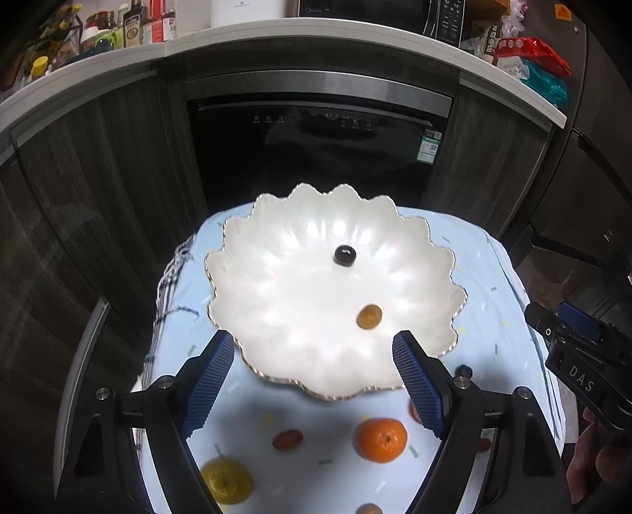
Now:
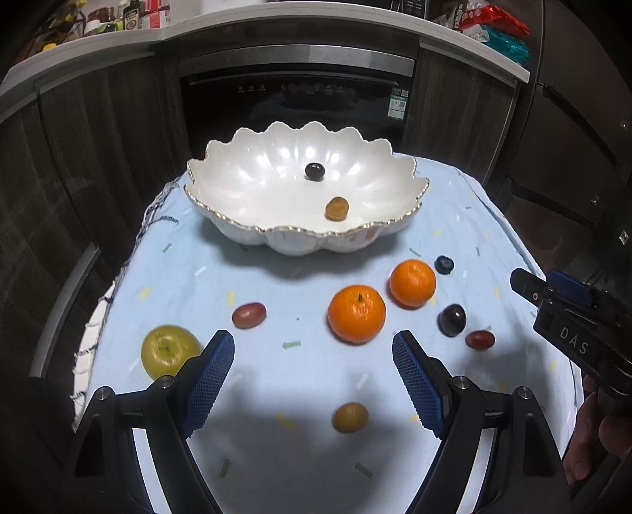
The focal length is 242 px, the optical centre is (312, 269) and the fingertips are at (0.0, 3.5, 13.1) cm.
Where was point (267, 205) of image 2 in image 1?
[295, 301]
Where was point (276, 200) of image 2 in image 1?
[304, 295]
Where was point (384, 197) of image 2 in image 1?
[418, 293]
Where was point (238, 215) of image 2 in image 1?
[266, 321]
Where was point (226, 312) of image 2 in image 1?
[265, 433]
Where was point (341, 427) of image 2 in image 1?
out of view
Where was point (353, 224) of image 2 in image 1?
[385, 333]
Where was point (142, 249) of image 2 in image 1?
[163, 350]
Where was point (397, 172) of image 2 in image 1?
[433, 264]
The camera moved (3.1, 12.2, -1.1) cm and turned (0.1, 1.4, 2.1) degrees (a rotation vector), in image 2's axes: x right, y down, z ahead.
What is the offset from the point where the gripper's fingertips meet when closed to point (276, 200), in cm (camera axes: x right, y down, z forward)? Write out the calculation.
Match in image 1: (304, 295)
Lens distortion: small
Without the rotation = (304, 295) rotated by (-0.1, -1.4, -2.1) degrees = (299, 296)
Shift in y = 296 - 200 = 96 px
Pixels from centre = 296 - 269 = 27 px
Depth = (focal length · move down - pixels from centre · move ahead) / shift = (242 · 12.2 - 27 · (-1.1)) / 96 = (2952.4 - (-29.7)) / 96 = 2982.1 / 96 = 31.1 cm
Right of the camera ≈ -4.8 cm
Down from the camera ≈ -9.2 cm
From the fingertips = (right, down, depth) - fingertips = (-4.8, -9.2, 31.1) - (0.0, 3.5, 13.1) = (-4.8, -12.7, 18.0) cm
Between the fingers? no
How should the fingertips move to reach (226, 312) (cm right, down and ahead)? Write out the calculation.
Match in image 1: (265, 433)
Lens distortion: too large to triangulate
Depth by eye ≈ 20.0 cm
Right of the camera ≈ -7.5 cm
Down from the camera ≈ 3.8 cm
From the fingertips = (right, down, depth) - fingertips = (-7.5, 3.8, 20.0) - (0.0, 3.5, 13.1) = (-7.5, 0.3, 6.9) cm
Between the fingers? no
